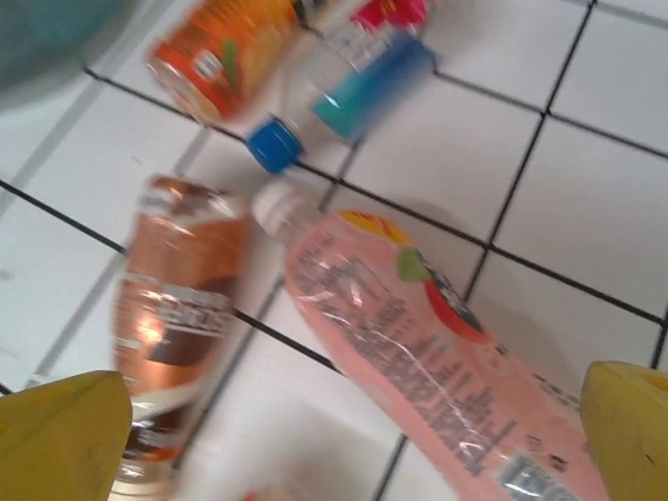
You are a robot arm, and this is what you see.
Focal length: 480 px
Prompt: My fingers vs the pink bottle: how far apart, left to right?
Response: 1.2 inches right

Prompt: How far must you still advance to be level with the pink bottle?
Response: 3.5 inches

